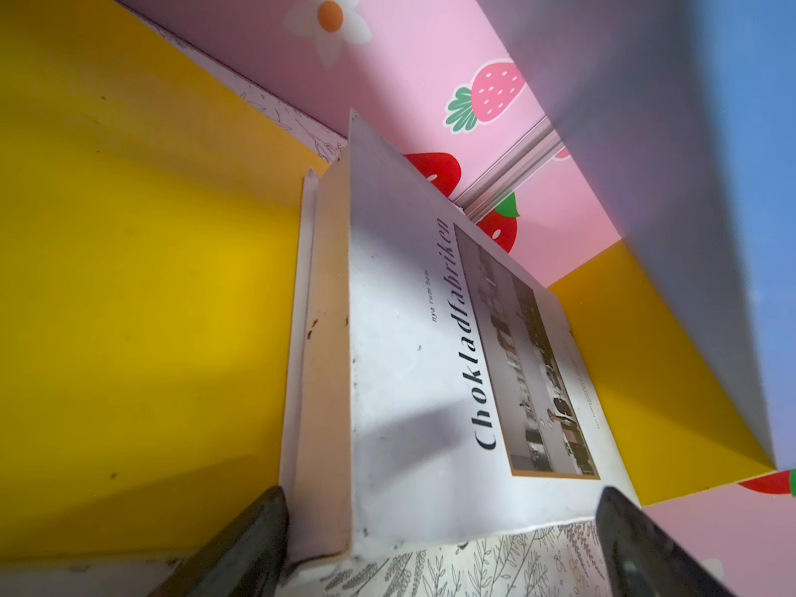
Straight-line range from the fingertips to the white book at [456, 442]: 29 mm.
